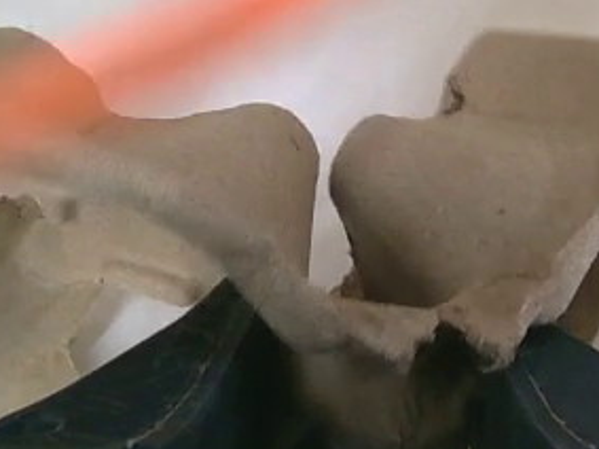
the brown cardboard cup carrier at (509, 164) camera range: 121 mm
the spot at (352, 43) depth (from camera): 331 mm
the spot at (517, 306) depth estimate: 102 mm
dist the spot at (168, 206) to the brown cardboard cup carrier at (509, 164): 50 mm
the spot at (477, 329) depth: 99 mm
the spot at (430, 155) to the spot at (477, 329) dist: 36 mm
